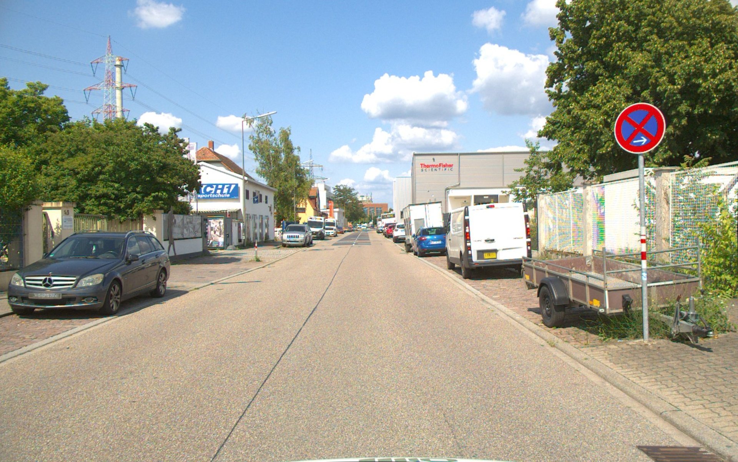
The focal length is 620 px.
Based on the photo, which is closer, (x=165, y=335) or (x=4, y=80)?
(x=165, y=335)

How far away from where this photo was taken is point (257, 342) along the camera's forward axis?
816cm

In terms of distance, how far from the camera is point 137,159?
24.2m

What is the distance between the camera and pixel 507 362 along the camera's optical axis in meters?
7.03

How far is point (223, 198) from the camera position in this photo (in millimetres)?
43536

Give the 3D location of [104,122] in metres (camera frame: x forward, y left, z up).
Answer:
(30.89, 13.45, 4.96)

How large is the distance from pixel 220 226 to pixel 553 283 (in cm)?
3353

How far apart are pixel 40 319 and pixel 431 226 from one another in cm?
2172

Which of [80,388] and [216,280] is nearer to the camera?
[80,388]

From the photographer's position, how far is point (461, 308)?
11.6m

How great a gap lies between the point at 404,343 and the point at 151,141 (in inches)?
839

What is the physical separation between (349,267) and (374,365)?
16.1 m

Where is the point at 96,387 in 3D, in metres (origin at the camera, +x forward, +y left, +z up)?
(6.09, 2.73, -1.50)

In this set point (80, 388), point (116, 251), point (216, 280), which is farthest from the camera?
point (216, 280)

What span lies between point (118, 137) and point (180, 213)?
6.37 meters

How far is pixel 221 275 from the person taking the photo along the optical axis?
2062cm

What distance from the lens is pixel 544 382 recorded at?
20.8 ft

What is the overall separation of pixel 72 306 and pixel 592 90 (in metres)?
23.5

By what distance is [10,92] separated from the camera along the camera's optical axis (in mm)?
30700

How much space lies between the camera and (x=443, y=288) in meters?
15.0

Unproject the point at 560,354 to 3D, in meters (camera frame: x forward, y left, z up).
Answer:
(7.61, -2.27, -1.48)

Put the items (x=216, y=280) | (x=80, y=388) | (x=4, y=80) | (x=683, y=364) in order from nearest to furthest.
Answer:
(x=80, y=388) < (x=683, y=364) < (x=216, y=280) < (x=4, y=80)

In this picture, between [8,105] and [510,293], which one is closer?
[510,293]
